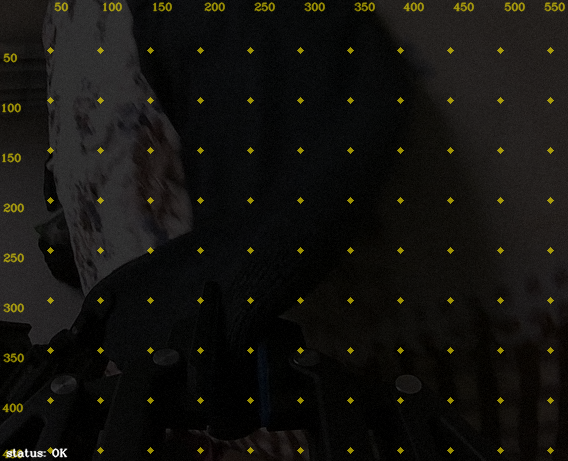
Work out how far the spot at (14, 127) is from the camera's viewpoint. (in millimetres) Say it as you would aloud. One thousand seven hundred ten millimetres.
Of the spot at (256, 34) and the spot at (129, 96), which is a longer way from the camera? The spot at (129, 96).
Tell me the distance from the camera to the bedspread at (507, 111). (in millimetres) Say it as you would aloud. One hundred thirty-nine millimetres.
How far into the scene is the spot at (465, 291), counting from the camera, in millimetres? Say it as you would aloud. One hundred seventy-four millimetres.
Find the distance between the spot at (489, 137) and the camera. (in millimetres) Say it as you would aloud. One hundred fifty millimetres.
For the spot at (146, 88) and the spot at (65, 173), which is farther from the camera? The spot at (65, 173).
